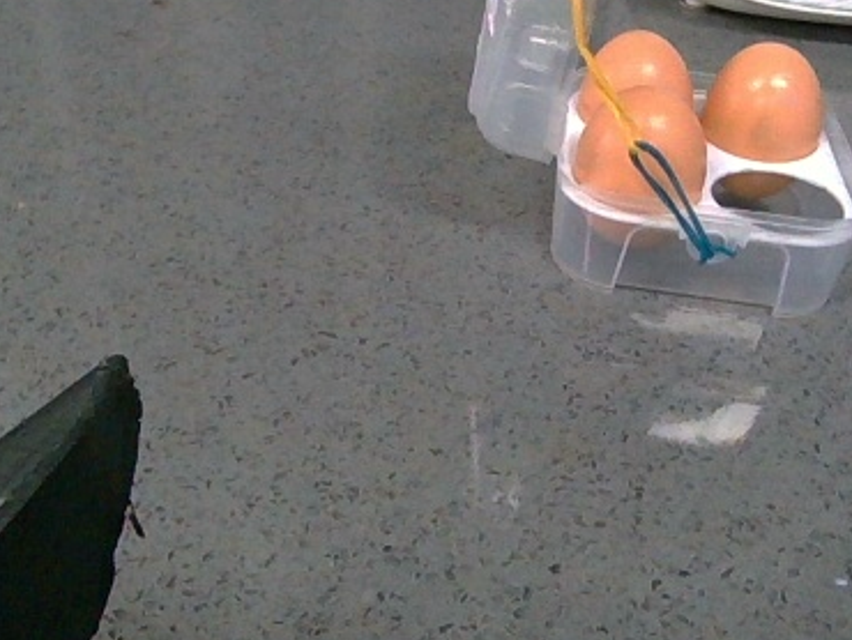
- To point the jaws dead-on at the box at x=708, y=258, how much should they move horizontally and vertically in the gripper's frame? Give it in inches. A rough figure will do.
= right: 3 / down: 4
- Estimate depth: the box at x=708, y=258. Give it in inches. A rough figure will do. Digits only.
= 11
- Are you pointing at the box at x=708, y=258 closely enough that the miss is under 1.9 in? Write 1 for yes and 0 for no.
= 0
